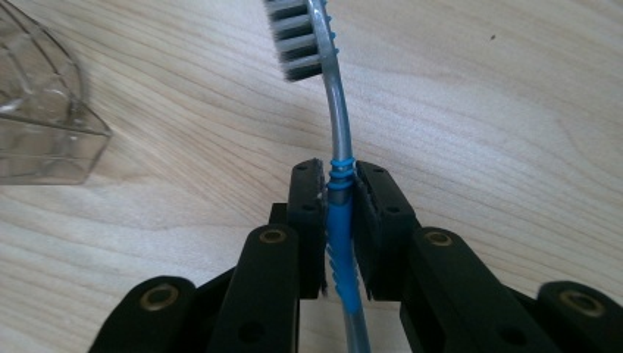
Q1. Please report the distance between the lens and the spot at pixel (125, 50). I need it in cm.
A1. 14.4

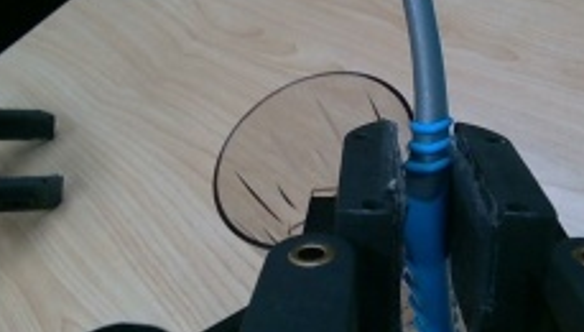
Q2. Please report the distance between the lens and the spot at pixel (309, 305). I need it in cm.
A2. 6.5

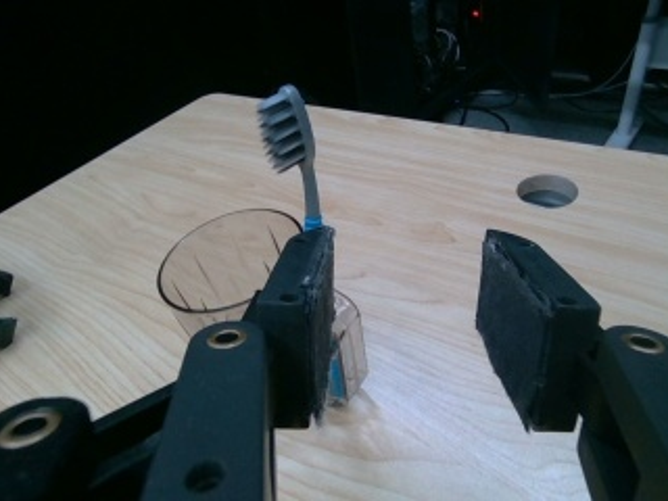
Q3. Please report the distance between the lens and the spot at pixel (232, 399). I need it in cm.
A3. 5.9

